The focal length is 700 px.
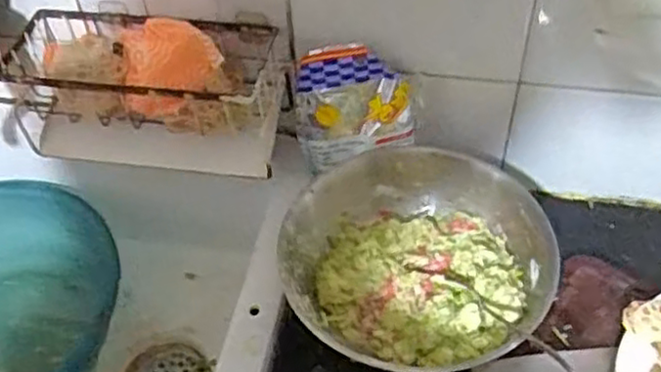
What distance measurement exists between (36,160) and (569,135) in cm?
56.1

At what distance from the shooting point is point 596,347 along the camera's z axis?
22.33 inches

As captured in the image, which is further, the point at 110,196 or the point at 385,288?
the point at 110,196

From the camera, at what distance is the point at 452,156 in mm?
651

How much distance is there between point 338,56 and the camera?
0.596 m

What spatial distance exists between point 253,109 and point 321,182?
91mm

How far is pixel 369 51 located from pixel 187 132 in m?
0.171

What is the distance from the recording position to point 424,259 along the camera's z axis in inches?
24.00

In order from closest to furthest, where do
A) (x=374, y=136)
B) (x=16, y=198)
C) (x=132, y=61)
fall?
1. (x=132, y=61)
2. (x=374, y=136)
3. (x=16, y=198)

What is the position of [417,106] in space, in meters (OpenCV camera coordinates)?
(0.076, -0.070, 0.621)

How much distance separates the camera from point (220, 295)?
31.55 inches

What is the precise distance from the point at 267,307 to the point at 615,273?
11.91 inches

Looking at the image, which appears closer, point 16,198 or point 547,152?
point 547,152

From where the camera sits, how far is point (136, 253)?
823mm

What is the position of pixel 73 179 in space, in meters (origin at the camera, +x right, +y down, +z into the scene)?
(-0.290, -0.008, 0.793)

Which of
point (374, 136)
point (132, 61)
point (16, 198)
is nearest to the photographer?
point (132, 61)

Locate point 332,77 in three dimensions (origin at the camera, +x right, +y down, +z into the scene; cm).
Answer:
(0.2, -9.3, 60.3)

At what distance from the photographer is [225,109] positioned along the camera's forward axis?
0.574 meters

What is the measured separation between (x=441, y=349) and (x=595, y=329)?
0.136 metres

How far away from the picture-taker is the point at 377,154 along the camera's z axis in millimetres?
643

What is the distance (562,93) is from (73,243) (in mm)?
559

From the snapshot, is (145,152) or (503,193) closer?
(503,193)

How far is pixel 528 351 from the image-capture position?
1.878ft
